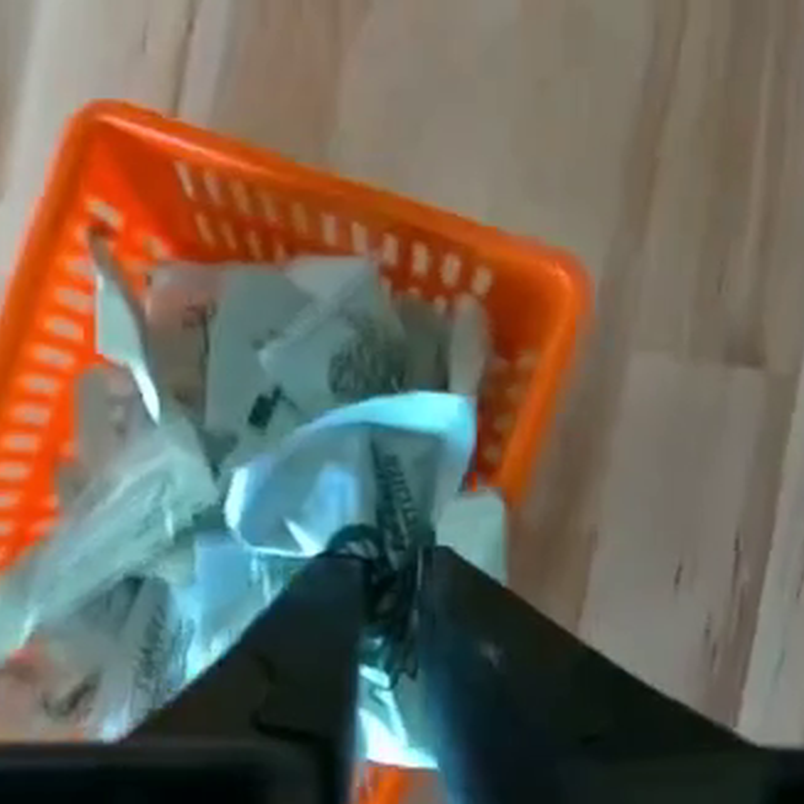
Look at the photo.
Q1. How far forward must the end effector still travel before its fingertips draw even with the orange bin seen at (202, 197)?
A1. about 3.7 in

Q2. Would you say the orange bin seen at (202, 197) is left or right of the gripper?
A2. left

